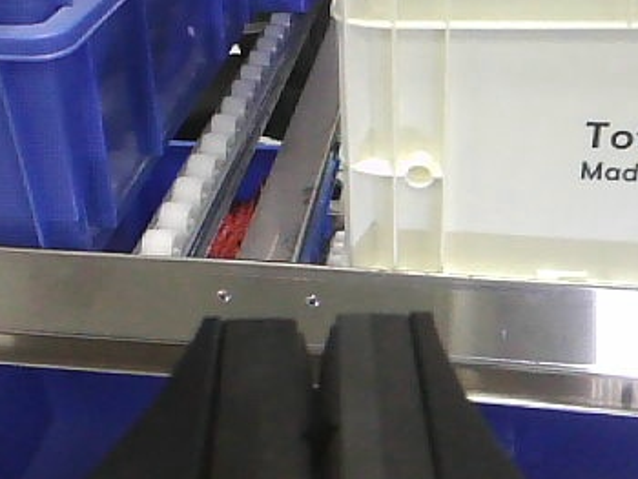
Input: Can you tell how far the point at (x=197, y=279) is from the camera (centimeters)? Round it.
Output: 51
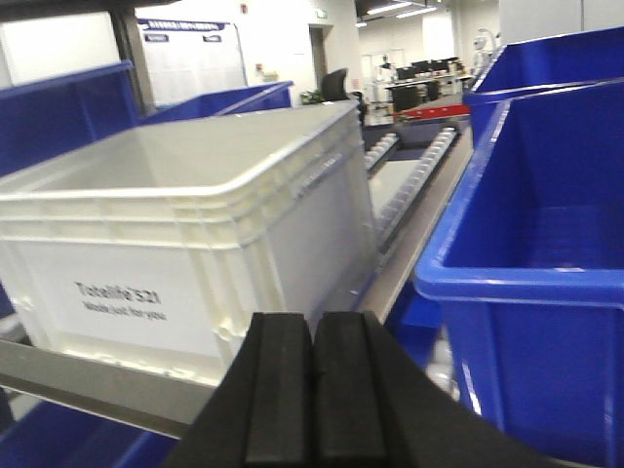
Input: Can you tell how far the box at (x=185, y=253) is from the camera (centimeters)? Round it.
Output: 43
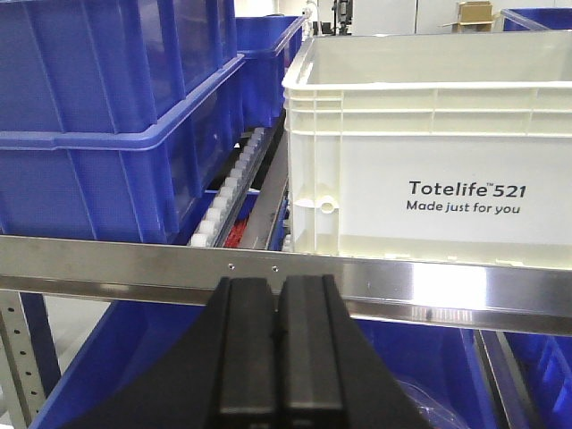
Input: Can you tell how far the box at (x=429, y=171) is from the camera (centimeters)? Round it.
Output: 44
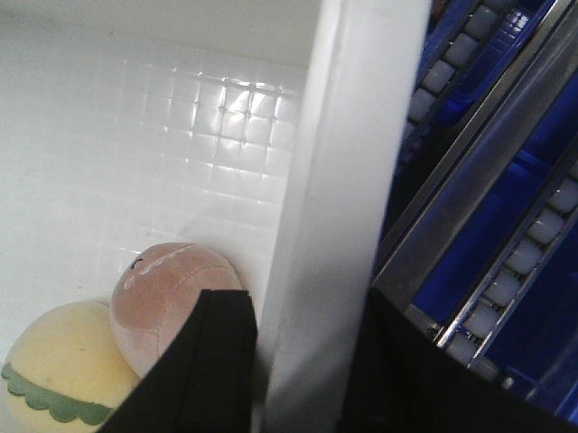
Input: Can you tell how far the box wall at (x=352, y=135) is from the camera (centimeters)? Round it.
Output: 8
